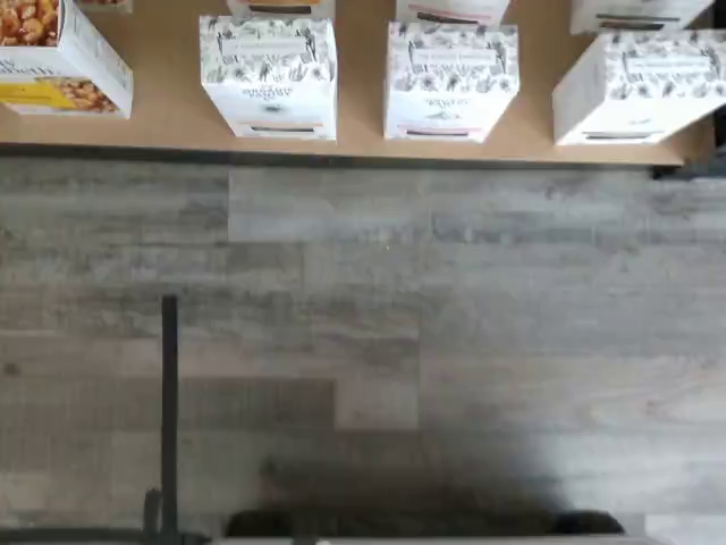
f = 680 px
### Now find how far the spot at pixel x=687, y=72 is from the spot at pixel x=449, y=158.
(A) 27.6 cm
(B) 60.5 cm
A

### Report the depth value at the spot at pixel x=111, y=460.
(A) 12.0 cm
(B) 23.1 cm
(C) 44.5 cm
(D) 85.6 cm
D

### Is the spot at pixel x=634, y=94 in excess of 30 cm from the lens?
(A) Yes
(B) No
A

